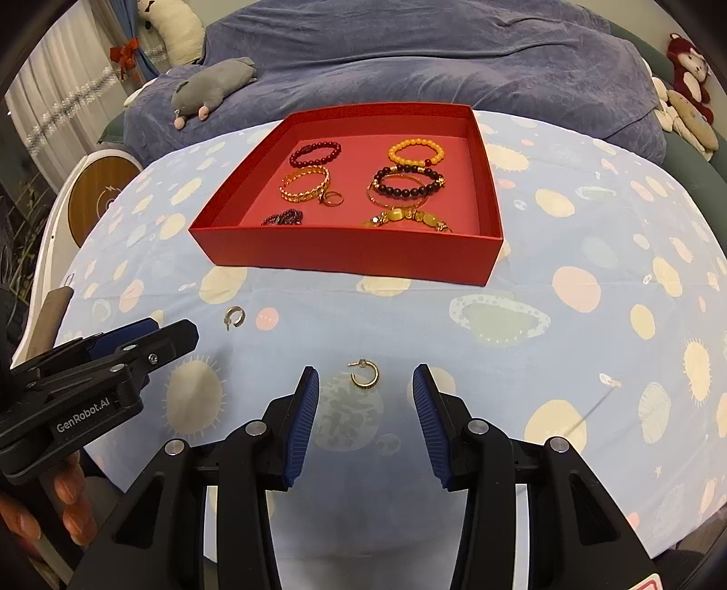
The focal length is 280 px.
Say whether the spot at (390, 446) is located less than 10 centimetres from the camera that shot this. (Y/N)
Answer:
N.
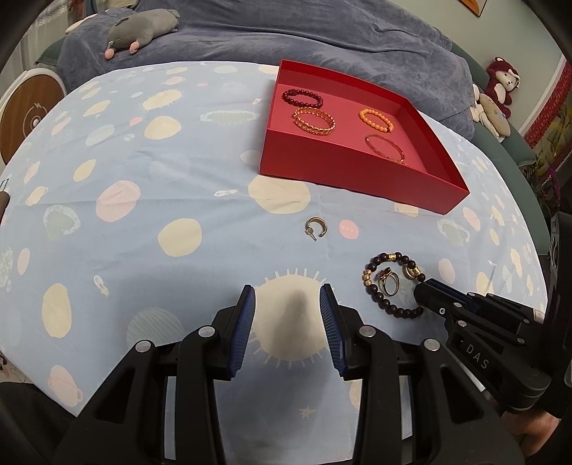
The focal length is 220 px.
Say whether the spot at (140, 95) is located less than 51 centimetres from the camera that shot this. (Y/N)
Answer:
Y.
